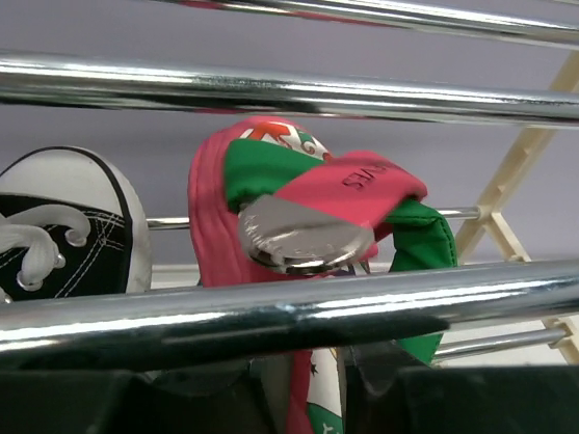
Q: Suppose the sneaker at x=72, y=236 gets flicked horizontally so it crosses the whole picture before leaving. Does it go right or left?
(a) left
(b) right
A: b
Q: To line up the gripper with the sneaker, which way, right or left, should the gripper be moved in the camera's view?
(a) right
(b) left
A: b
